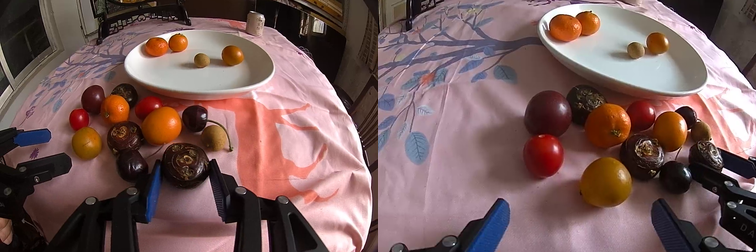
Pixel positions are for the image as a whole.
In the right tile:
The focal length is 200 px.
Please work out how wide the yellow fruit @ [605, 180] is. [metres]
0.037
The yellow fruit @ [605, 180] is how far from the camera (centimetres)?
13.3
